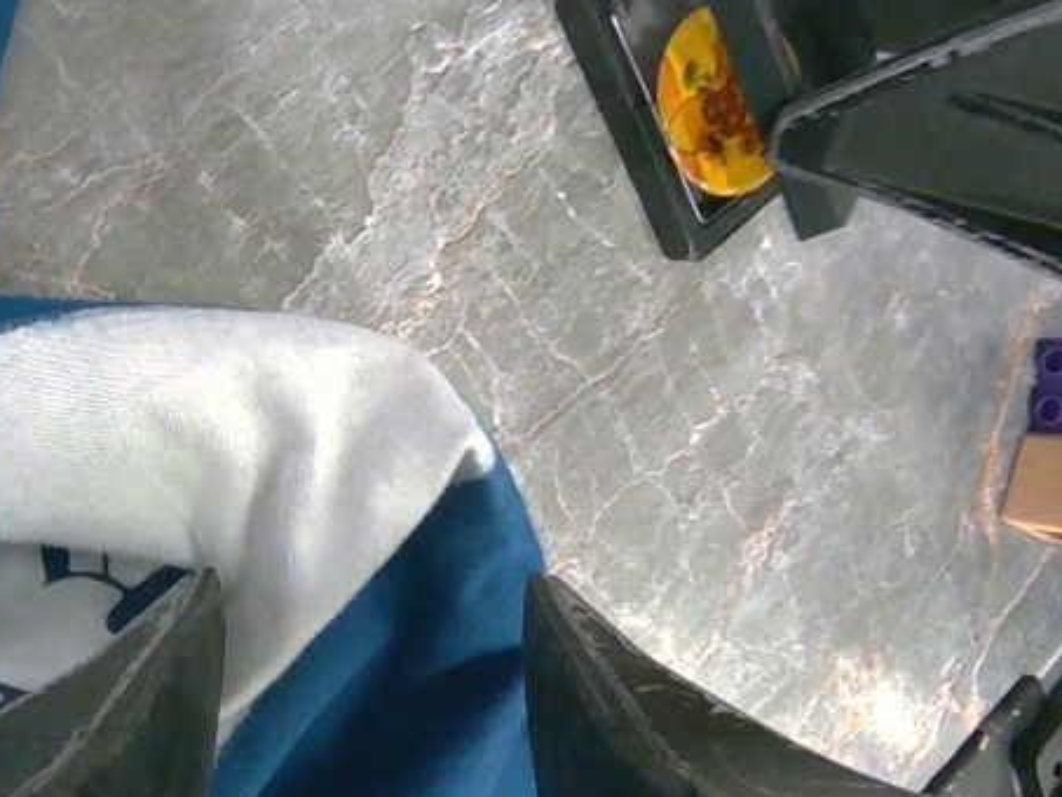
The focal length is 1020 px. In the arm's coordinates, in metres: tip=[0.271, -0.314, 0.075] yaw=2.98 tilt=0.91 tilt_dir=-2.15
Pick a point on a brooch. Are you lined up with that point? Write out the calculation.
Brooch: at (702, 106)
Spot straight below the gripper: (369, 597)
Gap right in the image ≈ 0.109 m
Gap up in the image ≈ 0.096 m
Image right, in the arm's axes = (cos(yaw), sin(yaw)) = (cos(2.98), sin(2.98)) = (-0.987, 0.161)
Image up, in the arm's axes = (-sin(yaw), cos(yaw)) = (-0.161, -0.987)
Move = gap right * image right + gap up * image up = 0.109 * (-0.987, 0.161) + 0.096 * (-0.161, -0.987) = (-0.123, -0.077) m
New position = tip + move = (0.271, -0.314) + (-0.123, -0.077) = (0.148, -0.391) m
Length of the move = sqrt((-0.123)^2 + (-0.077)^2) = 0.145 m
Lined up (within 0.02 m)? 0.145 >= 0.02, so no
